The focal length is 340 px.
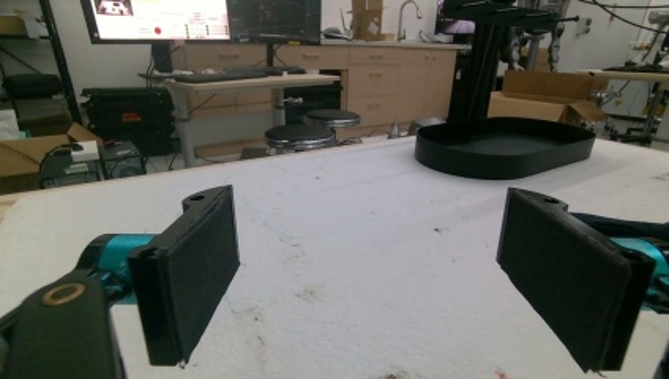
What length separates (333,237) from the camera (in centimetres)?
28.1

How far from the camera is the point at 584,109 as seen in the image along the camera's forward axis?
61.40 inches

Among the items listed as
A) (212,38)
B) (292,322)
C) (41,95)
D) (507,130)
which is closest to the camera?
(292,322)

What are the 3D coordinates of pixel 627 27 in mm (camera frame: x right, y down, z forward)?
(2231, -1237, 2597)

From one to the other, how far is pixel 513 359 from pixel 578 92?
182.7cm

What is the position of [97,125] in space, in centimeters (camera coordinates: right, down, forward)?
(-138.6, -37.5, 198.1)

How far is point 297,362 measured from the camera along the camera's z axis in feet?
0.534

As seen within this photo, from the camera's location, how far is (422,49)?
254.3 centimetres

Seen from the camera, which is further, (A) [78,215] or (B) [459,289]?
(A) [78,215]

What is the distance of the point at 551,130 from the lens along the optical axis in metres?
0.552

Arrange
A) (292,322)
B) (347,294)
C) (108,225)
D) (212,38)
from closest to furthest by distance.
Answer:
(292,322), (347,294), (108,225), (212,38)

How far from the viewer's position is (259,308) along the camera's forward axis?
0.647ft

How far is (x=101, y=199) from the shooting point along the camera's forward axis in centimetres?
34.0

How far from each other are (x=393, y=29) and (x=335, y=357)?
2.994m

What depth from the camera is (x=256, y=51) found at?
1919 millimetres

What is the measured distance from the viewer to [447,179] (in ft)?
1.407

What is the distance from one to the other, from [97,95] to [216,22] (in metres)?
1.131

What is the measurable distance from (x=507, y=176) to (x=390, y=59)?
7.293 feet

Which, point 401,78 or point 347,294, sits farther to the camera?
point 401,78

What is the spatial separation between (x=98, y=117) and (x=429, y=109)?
2.303 metres

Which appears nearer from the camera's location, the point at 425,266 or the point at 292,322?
the point at 292,322

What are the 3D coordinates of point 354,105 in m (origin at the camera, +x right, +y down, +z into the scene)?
(0.135, -0.588, 2.377)
